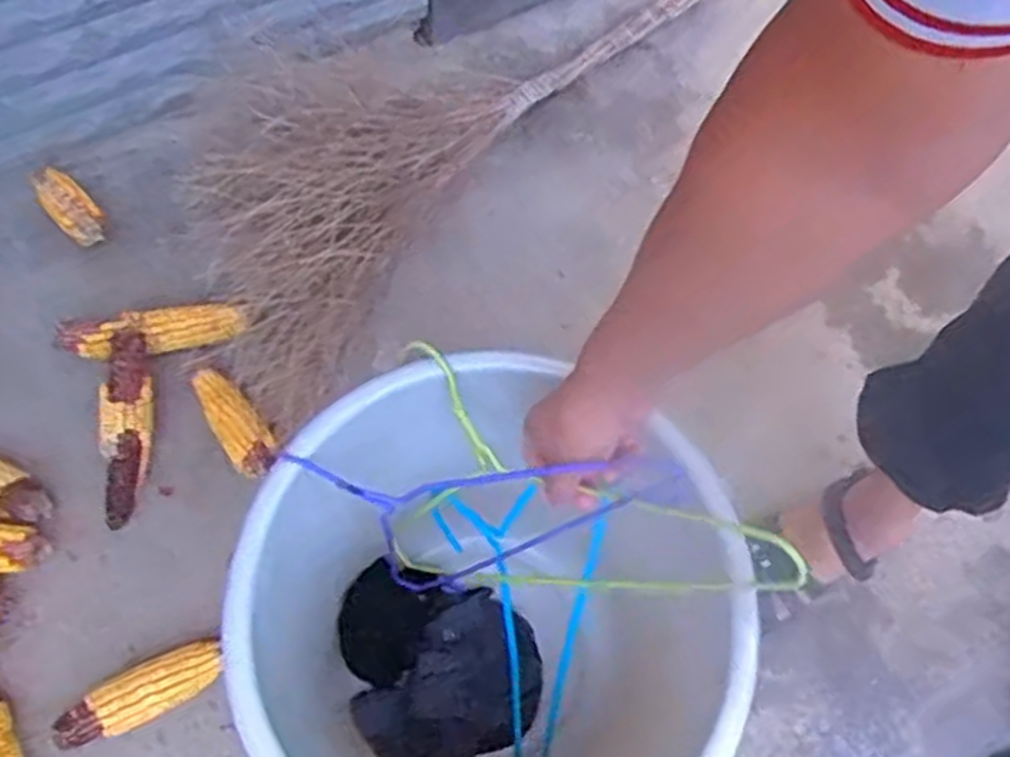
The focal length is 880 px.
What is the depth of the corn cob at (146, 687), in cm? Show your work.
Opposite edges: (53, 738), (221, 654)
Physical size ≈ 16.9 cm
Size in the image = sqrt((221 - 53)^2 + (738 - 654)^2) = 188 px
Distance = focal length * physical size / size in the image = 880 * 16.9 / 188 = 79.1 cm
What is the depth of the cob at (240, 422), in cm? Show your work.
Opposite edges: (200, 368), (266, 471)
Physical size ≈ 12.4 cm
Size in the image = sqrt((266 - 200)^2 + (471 - 368)^2) = 122 px
Distance = focal length * physical size / size in the image = 880 * 12.4 / 122 = 89.4 cm
